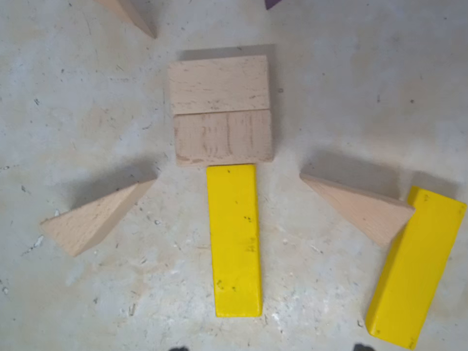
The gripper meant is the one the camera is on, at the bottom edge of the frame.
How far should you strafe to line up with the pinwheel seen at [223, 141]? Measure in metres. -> 0.032 metres left
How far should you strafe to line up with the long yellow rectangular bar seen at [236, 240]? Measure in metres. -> 0.024 metres left
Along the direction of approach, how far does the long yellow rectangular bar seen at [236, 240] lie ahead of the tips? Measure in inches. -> 3.8 inches
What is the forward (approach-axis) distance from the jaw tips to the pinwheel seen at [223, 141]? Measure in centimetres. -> 11.7 centimetres
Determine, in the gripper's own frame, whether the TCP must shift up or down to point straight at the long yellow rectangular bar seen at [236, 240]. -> down
